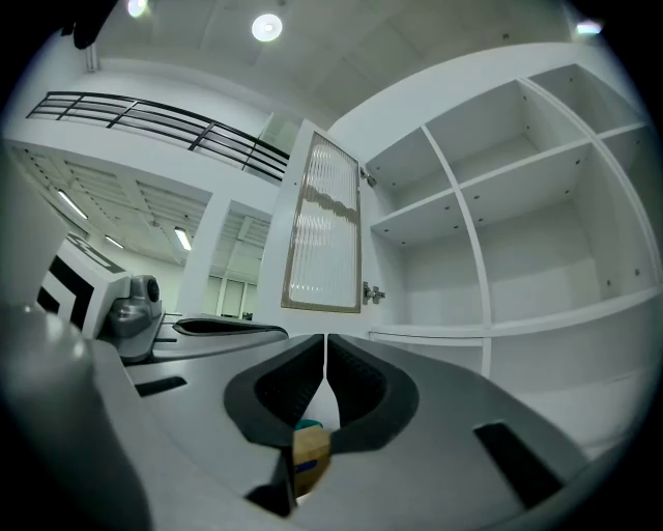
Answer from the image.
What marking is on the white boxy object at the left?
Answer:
It has a bold black chevron-like marking.
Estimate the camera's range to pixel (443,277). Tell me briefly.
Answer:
Its depth is about 46 cm.
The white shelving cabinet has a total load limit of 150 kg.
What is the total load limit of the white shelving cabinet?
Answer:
150 kg
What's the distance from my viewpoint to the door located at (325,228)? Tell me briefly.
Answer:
Somewhere near 38 cm.
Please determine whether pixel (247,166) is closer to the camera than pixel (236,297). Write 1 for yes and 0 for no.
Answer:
1
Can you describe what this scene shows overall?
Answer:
A gripper is in the foreground of a bright indoor space, facing a white cabinet with empty shelves and an open glass-paneled door. Behind it on the left is an upper level with a dark railing, and lights are on overhead.
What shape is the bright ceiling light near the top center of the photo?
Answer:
The light is round.
